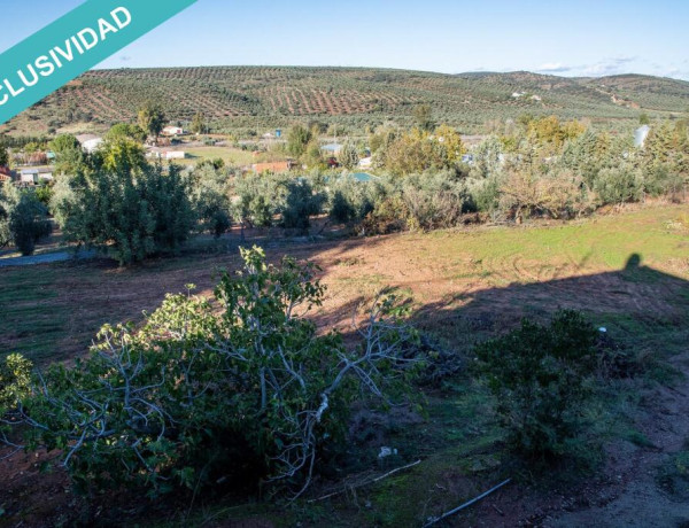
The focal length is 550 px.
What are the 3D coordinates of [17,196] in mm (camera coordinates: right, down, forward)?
(-13853, -2849, 23406)

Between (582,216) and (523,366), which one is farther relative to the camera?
(582,216)

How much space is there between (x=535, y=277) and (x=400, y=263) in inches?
153

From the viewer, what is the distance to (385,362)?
529cm

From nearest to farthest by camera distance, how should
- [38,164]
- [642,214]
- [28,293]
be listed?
1. [28,293]
2. [642,214]
3. [38,164]

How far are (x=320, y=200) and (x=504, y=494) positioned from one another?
1945 centimetres

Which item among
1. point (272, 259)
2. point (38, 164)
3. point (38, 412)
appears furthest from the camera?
point (38, 164)

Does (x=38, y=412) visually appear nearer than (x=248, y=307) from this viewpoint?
Yes

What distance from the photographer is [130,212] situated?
17641mm

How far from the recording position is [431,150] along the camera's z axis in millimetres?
31172

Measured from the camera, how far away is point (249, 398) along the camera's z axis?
16.9ft

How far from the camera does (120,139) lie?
140 ft

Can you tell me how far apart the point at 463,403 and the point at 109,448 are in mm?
4854

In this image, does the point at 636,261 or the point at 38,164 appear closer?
the point at 636,261

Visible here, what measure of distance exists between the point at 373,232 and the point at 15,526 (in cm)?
1833

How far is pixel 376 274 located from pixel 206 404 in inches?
414

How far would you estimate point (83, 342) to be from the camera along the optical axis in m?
10.6

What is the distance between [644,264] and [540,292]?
16.6 ft

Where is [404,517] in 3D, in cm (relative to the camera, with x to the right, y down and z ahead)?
(54, 225, 491)

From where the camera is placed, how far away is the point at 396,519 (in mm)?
4867

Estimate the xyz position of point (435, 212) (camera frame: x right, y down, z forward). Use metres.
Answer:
(3.68, -2.06, 22.27)

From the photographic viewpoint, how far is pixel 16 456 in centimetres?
655

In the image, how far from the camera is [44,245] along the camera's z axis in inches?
1025
